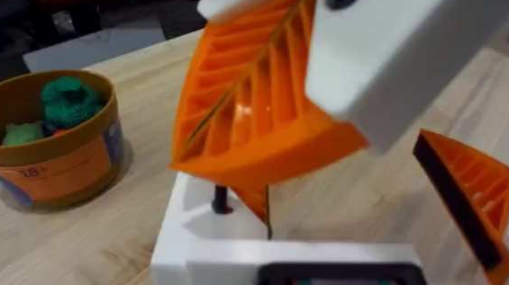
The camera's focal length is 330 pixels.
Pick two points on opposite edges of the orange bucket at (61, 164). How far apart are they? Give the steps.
Actual span ≈ 15.8 cm
Opposite edges: (45, 71), (55, 209)
Span in pixels = √((55 - 45)² + (209 - 71)²) = 138 px
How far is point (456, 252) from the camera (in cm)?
32.6
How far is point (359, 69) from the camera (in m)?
0.087
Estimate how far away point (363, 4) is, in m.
0.091
